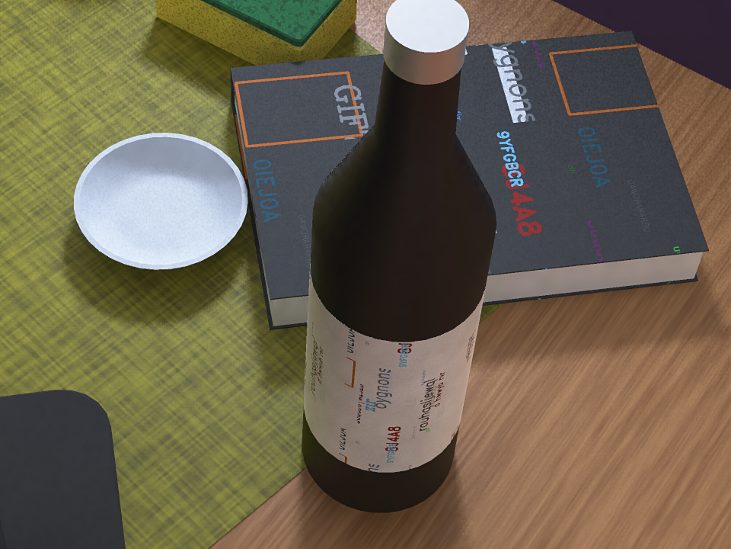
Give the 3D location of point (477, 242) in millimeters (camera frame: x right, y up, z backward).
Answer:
(45, 13, -708)

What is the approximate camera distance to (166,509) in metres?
0.849

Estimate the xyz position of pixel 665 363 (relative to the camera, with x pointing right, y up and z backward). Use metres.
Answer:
(0.156, -0.046, -0.915)

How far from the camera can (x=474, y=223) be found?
0.703 metres

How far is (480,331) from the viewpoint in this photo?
0.920 meters

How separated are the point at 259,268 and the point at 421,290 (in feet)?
0.803

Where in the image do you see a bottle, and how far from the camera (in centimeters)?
(397, 278), 70.0 centimeters

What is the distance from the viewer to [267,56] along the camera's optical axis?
3.296 feet

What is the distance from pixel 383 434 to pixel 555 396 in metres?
0.139

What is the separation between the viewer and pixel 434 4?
25.08 inches

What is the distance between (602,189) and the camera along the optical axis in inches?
37.12

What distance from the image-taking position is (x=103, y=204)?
0.946 meters

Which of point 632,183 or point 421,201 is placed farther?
point 632,183

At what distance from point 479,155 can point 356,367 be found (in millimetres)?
232

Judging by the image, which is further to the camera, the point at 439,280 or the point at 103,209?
the point at 103,209

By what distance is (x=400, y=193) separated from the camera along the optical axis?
0.680 meters

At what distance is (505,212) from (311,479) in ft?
0.590

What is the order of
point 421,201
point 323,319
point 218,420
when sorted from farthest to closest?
point 218,420
point 323,319
point 421,201
